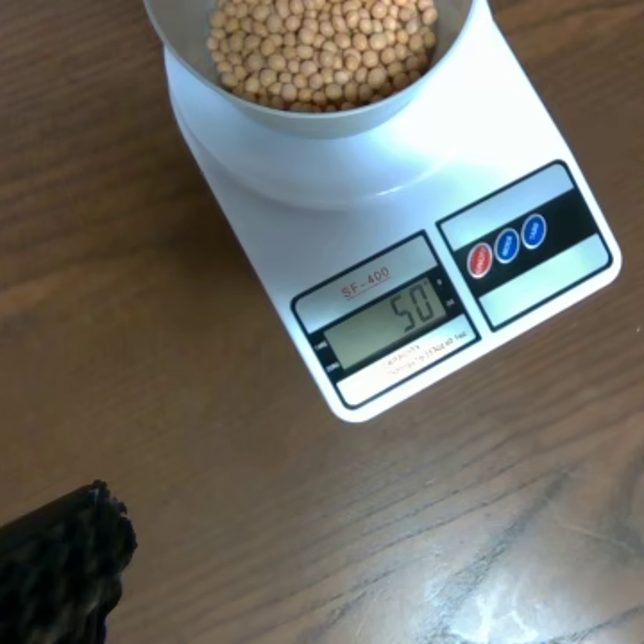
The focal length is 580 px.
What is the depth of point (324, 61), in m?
0.23
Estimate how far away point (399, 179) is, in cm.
24.4
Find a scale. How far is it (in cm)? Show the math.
Pixel: (423, 231)
Opposite edges: (242, 246), (534, 91)
Size in the image = √((534 - 242)² + (246 - 91)²) = 331 px
Physical size ≈ 15.1 cm
Distance = focal length · physical size / size in the image = 580 · 15.1 / 331 = 26.5 cm
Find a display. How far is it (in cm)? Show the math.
Pixel: (406, 312)
Opposite edges: (333, 352), (437, 296)
Size in the image = √((437 - 333)² + (352 - 296)²) = 118 px
Physical size ≈ 5.2 cm
Distance = focal length · physical size / size in the image = 580 · 5.2 / 118 = 25.6 cm
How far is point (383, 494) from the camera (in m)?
0.27
